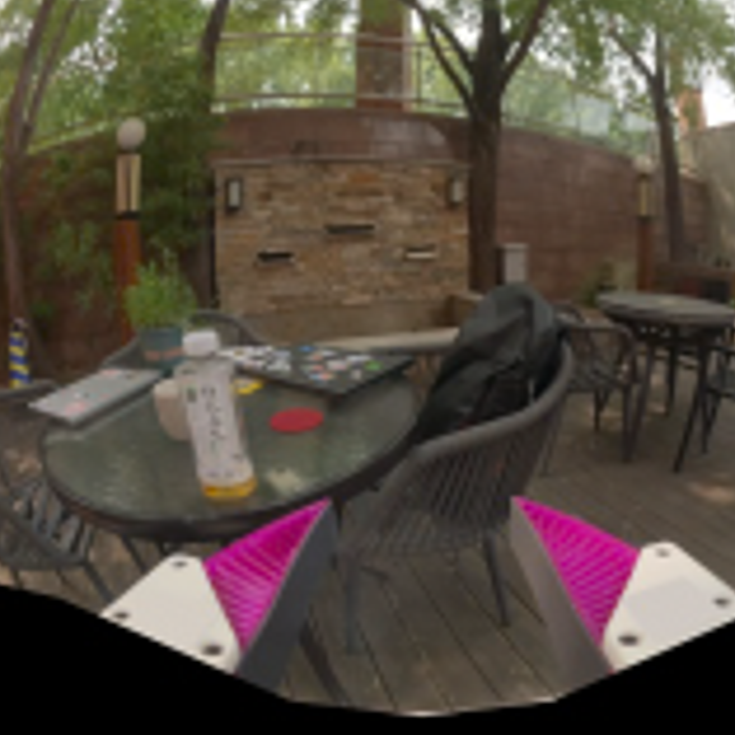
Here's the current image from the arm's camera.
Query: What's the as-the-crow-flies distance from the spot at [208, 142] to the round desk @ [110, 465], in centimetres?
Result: 309.8cm
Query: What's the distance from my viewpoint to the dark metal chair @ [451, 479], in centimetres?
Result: 68.0cm
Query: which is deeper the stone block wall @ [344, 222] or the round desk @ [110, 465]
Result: The stone block wall
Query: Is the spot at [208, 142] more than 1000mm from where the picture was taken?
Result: Yes
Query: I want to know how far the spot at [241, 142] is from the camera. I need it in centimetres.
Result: 336.7cm
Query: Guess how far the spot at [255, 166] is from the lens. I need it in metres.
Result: 3.398m
